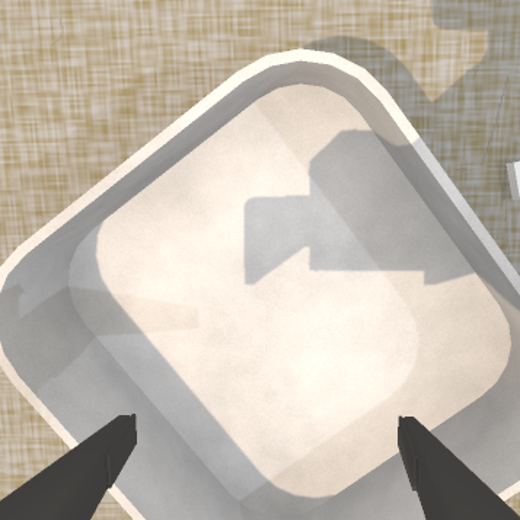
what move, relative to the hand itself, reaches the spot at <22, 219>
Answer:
Left: 0.120 m / up: 0.049 m / forward: 0.091 m
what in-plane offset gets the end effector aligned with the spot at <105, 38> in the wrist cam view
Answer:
Left: 0.077 m / up: 0.130 m
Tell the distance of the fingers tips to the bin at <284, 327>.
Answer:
Roughly 0.089 m
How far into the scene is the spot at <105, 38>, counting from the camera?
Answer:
Roughly 0.212 m
